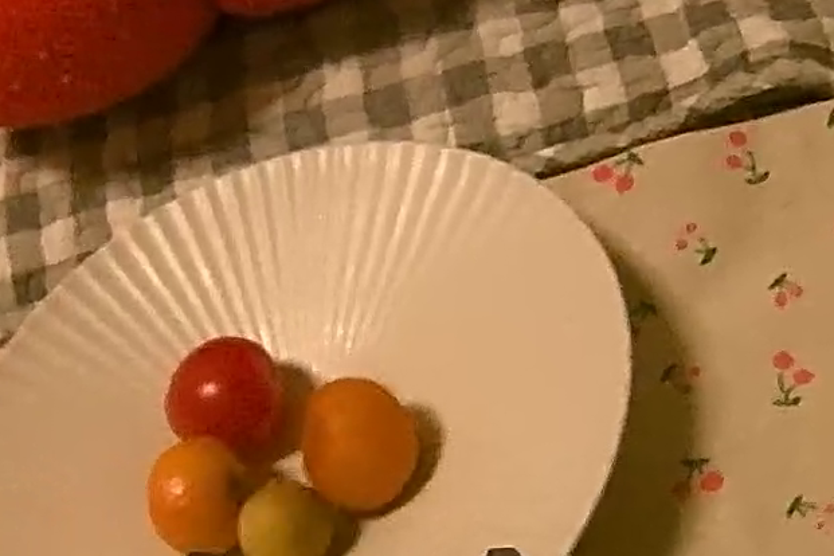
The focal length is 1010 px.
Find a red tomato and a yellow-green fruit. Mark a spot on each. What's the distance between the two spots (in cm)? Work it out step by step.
Red tomato: pixel (220, 391), depth ≈ 29.7 cm
Yellow-green fruit: pixel (288, 531), depth ≈ 26.5 cm
Offset across the image ≈ 4.2 cm
Depth offset = 29.7 - 26.5 = 3.2 cm
Distance = √(offset across the image² + depth offset²) = √(4.2² + 3.2²) = 5.3 cm
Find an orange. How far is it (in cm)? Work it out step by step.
Position in the image: (355, 434)
Opposite edges: (359, 378), (359, 512)
Span in pixels = 512 - 378 = 134 px
Physical span ≈ 3.7 cm
Depth = focal length · physical span / span in pixels = 1010 · 3.7 / 134 = 27.9 cm
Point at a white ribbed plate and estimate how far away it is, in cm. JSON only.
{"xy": [422, 270], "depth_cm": 31.2}
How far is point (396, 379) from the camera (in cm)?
30.6
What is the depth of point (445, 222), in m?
0.309
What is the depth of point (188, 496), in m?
0.274
